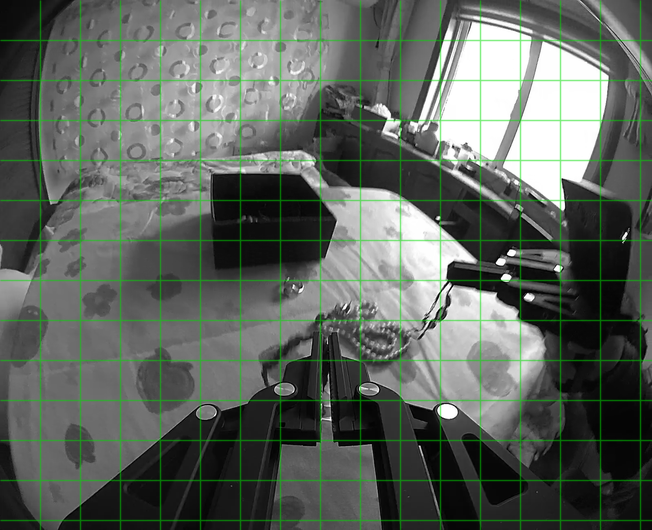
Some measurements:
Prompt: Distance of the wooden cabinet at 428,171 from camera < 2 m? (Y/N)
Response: Y.

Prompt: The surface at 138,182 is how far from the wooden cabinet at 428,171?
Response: About 1.56 m, straight-line.

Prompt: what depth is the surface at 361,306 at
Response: Estimated at 0.25 m.

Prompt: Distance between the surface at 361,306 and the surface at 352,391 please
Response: It's about 0.18 m.

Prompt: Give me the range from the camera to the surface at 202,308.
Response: Its depth is about 0.21 m.

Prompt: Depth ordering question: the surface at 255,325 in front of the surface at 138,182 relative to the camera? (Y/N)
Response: Y.

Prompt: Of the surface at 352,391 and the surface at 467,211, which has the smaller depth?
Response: The surface at 352,391 is closest.

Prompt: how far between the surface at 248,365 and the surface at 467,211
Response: It comes to 1.39 m.

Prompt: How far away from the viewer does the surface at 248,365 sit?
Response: I'd say 0.18 m.

